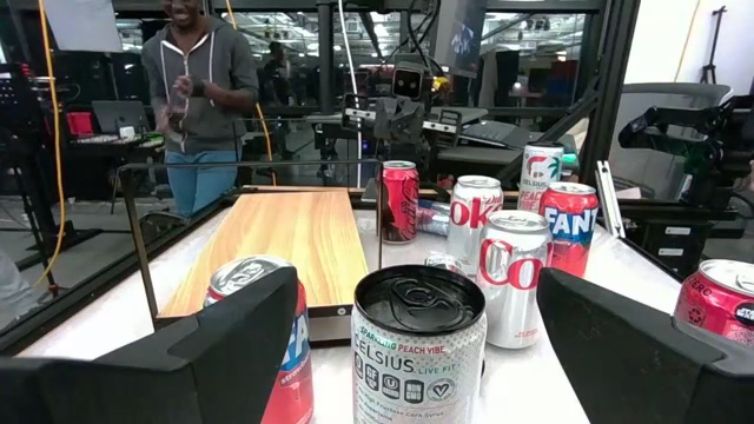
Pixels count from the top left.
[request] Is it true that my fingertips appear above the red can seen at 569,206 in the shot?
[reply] No
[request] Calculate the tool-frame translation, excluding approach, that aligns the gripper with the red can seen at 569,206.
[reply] Right: 20.5 cm; down: 8.2 cm
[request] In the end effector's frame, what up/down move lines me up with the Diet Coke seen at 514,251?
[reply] Down: 8.2 cm
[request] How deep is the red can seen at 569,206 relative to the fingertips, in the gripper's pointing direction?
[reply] Around 31.7 cm
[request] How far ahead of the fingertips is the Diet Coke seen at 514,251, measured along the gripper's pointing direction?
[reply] Around 19.6 cm
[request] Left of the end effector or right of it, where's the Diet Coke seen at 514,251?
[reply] Right
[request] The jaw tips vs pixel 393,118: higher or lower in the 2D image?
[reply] Lower
